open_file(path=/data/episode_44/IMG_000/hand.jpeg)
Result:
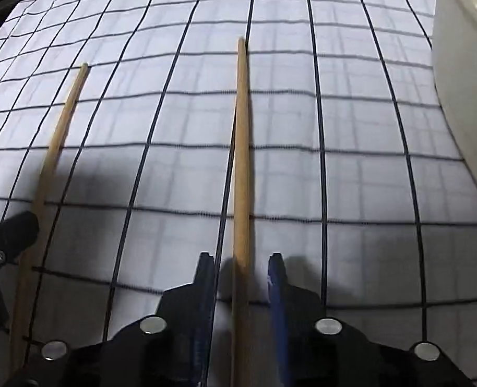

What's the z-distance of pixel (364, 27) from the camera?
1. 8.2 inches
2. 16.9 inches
1
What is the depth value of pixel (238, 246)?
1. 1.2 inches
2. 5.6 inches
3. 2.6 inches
2
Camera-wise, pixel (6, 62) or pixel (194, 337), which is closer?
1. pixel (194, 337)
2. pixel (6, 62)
1
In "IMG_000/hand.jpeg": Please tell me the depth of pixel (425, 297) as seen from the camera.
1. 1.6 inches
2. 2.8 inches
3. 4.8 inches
3
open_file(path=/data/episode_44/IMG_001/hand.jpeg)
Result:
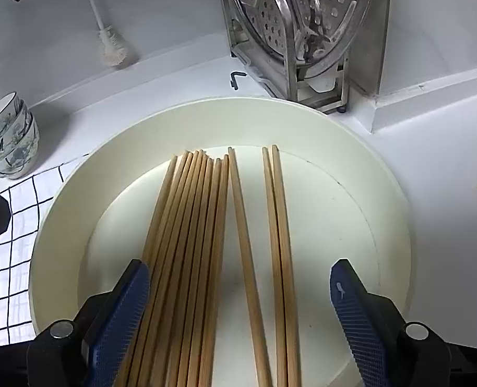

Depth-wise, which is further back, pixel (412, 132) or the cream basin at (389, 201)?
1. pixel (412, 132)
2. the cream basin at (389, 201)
1
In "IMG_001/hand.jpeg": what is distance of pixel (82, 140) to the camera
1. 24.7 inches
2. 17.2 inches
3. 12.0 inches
2
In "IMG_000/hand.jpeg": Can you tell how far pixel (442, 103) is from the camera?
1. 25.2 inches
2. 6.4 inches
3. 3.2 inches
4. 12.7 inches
2
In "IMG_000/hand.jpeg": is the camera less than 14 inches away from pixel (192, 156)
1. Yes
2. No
1
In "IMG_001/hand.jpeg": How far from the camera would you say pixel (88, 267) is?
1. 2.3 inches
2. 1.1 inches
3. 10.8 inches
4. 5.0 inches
3
